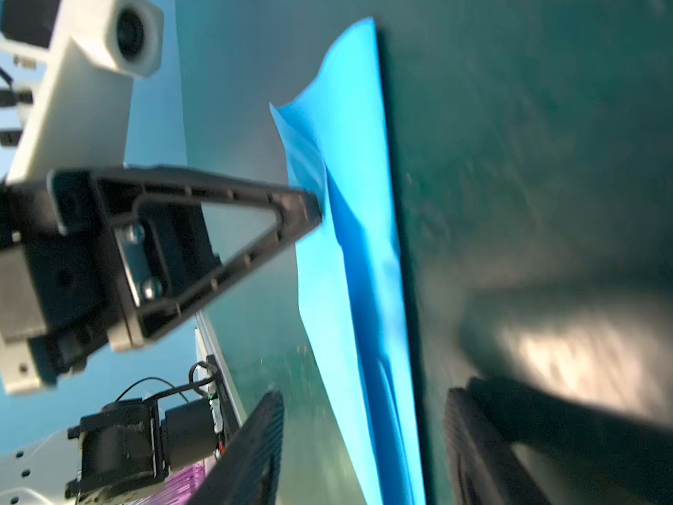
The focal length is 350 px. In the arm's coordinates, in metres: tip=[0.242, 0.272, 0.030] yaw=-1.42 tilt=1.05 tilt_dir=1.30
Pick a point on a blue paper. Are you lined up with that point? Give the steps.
Blue paper: at (333, 124)
Where the gripper would land if lowered vertically: (420, 384)
Error right in the picture ≈ -0.047 m
Error up in the picture ≈ 0.078 m
Picture right, in the arm's axes = (cos(yaw), sin(yaw)) = (cos(-1.42), sin(-1.42)) = (0.150, -0.989)
Picture up, in the arm's axes = (-sin(yaw), cos(yaw)) = (0.989, 0.150)
Move = error right × picture right + error up × picture up = -0.047 × (0.150, -0.989) + 0.078 × (0.989, 0.150) = (0.070, 0.058) m
Goal = tip + move = (0.242, 0.272) + (0.070, 0.058) = (0.312, 0.330) m
Distance to move = √(0.070² + 0.058²) = 0.091 m
Lined up (within 0.02 m)? 0.091 ≥ 0.02, so no
